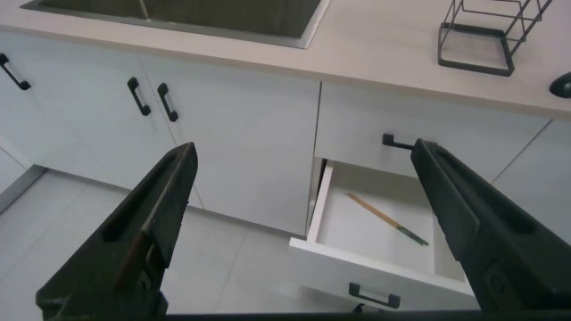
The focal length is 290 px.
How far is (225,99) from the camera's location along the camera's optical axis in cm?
62.0

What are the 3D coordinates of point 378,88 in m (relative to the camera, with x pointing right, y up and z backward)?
(0.159, 0.126, -0.487)

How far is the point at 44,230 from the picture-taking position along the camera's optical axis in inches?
44.22

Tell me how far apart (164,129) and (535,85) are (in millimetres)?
769

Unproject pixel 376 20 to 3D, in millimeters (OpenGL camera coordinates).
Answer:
(199, 308, -624)

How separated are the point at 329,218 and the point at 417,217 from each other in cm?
23.2

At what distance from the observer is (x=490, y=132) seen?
1.665 feet

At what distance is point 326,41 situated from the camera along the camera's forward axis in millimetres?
565

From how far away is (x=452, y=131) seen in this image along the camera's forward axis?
52.7 cm

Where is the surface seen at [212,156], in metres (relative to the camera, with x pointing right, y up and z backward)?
(-0.184, 0.023, -0.786)

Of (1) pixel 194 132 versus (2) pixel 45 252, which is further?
(2) pixel 45 252

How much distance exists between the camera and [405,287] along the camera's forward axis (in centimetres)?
54.7

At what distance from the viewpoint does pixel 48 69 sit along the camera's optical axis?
2.315ft

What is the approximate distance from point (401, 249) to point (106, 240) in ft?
2.471

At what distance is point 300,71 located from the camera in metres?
0.503

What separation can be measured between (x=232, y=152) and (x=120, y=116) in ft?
0.998

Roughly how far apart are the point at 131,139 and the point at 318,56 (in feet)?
1.918

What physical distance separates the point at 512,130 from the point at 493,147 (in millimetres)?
46

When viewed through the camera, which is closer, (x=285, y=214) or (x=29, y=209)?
(x=285, y=214)

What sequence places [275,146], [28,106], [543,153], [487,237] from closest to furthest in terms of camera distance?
[487,237] < [543,153] < [275,146] < [28,106]

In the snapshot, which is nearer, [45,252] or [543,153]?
[543,153]

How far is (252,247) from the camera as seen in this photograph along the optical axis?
1.079 meters

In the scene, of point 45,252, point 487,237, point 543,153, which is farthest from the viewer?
point 45,252
